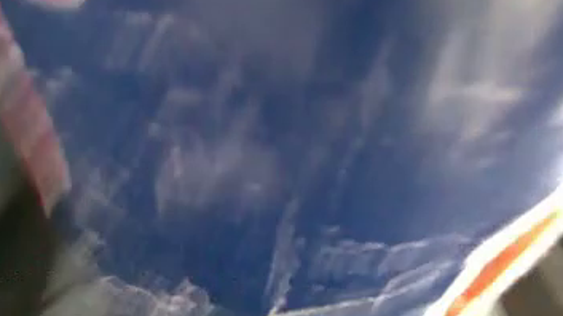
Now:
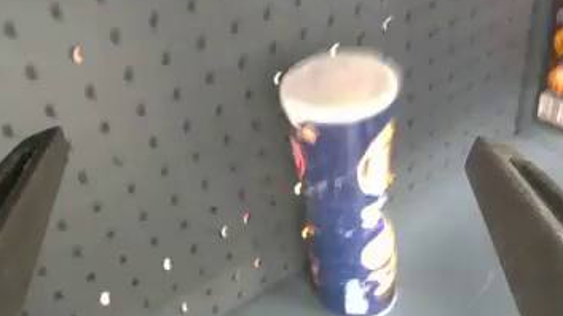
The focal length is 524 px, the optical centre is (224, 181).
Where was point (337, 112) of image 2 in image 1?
out of view
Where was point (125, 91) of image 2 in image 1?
out of view
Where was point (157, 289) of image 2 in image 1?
out of view
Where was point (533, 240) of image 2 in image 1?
on the gripper
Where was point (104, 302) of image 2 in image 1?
out of view
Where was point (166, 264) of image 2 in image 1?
out of view
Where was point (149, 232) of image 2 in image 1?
out of view
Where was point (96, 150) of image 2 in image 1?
out of view
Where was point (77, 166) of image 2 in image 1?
out of view
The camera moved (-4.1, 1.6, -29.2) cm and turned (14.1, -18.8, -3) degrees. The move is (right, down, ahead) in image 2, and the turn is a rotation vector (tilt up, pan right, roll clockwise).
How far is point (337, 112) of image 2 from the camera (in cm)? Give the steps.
Match in image 1: out of view, so can't triangulate
Estimated depth ≈ 30.6 cm
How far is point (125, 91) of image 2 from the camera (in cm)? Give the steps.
Match in image 1: out of view, so can't triangulate
Estimated depth ≈ 30.6 cm
